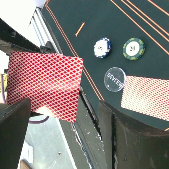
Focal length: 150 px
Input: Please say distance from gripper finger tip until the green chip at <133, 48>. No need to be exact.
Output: about 20cm
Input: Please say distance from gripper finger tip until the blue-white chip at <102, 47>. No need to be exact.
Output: about 22cm
